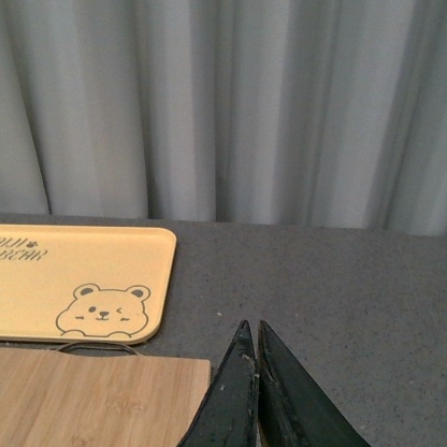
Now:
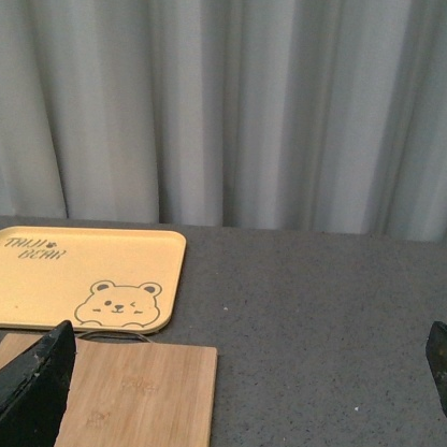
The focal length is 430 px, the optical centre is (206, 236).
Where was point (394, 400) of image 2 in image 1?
[404, 416]
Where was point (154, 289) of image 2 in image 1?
[142, 293]
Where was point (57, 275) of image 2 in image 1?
[38, 278]
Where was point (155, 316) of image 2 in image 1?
[143, 324]
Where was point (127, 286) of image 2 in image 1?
[113, 290]
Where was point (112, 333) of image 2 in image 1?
[96, 344]
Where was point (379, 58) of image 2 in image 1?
[384, 40]
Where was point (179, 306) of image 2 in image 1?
[170, 312]
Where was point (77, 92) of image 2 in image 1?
[56, 79]
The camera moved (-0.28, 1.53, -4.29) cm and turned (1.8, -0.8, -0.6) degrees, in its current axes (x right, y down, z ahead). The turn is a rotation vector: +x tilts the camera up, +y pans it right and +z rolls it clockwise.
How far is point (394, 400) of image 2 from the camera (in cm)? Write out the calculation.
Match in image 1: (404, 416)
Lens distortion: small
With the camera's turn undone = (404, 416) rotated by (-1.8, 0.8, 0.6) degrees = (412, 436)
Shift in y = 436 - 400 = 36 px
Pixels from centre = 436 - 236 = 200 px
Depth = (focal length × move down - pixels from centre × move ahead) / shift = (430 × 1.53 - 200 × (-4.29)) / 36 = (657.9 - (-858)) / 36 = 1515.9 / 36 = 42.1 cm
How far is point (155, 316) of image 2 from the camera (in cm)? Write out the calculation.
Match in image 1: (143, 324)
Lens distortion: small
With the camera's turn undone = (143, 324) rotated by (-1.8, 0.8, 0.6) degrees = (148, 337)
Shift in y = 337 - 316 = 21 px
Pixels from centre = 337 - 236 = 101 px
Depth = (focal length × move down - pixels from centre × move ahead) / shift = (430 × 1.53 - 101 × (-4.29)) / 21 = (657.9 - (-433.29)) / 21 = 1091.19 / 21 = 52.0 cm
